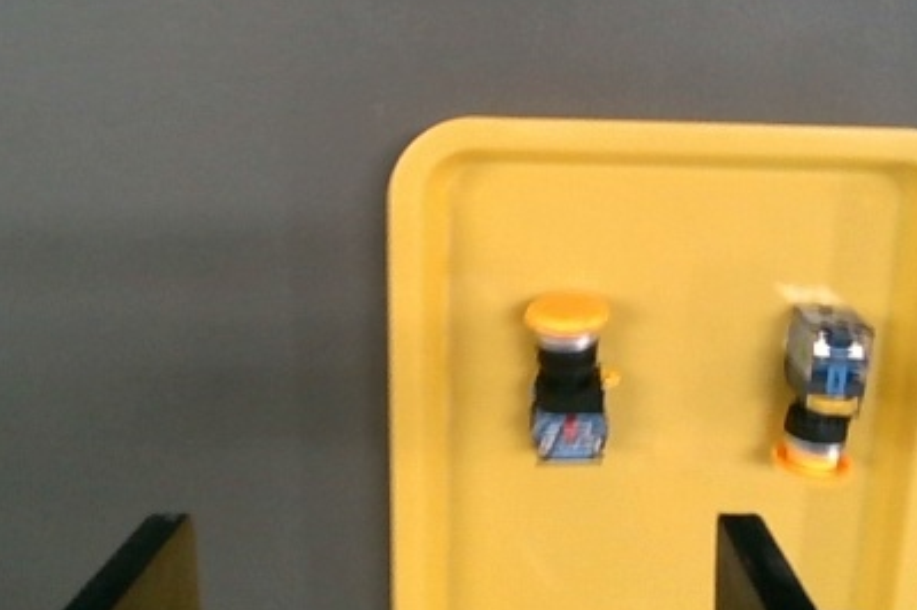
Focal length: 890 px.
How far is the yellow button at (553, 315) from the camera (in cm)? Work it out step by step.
Real size: about 4.0 cm
Edge pixels: (523, 315), (608, 315)
Size in the image = 608 - 523 = 85 px
Distance = focal length * real size / size in the image = 890 * 4.0 / 85 = 41.9 cm
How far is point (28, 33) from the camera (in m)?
0.417
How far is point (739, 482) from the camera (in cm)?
45.9
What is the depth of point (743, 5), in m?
0.407
